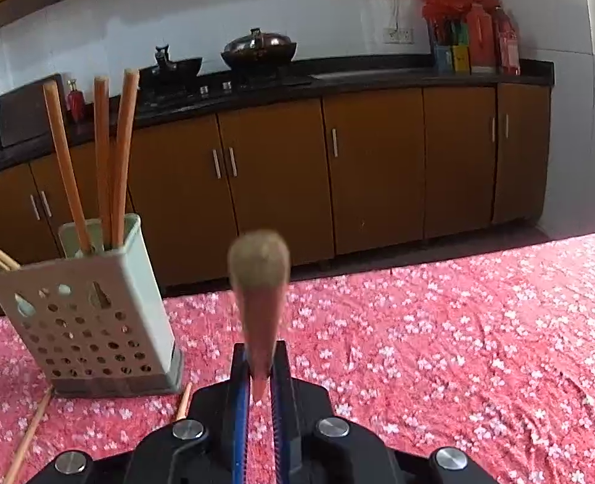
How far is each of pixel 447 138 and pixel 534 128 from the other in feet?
1.703

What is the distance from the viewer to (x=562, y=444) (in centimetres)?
19.9

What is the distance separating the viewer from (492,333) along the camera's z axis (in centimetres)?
32.4

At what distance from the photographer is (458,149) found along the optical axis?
58.25 inches

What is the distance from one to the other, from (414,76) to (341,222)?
2.199ft

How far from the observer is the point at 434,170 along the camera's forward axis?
1.506 metres

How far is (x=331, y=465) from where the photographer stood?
0.228 feet

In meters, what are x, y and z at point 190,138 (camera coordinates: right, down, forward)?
(-0.374, -0.372, 1.286)

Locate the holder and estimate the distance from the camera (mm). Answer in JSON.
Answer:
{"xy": [89, 326], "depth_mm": 252}

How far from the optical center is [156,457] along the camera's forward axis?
6.4cm

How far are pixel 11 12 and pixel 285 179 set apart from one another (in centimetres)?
158.3

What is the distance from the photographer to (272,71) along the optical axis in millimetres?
1455

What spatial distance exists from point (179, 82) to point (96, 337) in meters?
1.371

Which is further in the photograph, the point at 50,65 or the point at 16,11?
the point at 50,65

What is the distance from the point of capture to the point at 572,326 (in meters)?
0.311

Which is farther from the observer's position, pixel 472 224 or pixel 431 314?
pixel 472 224

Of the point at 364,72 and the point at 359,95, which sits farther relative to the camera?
the point at 364,72

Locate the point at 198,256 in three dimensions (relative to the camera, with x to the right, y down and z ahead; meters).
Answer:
(-0.395, 0.057, 1.493)
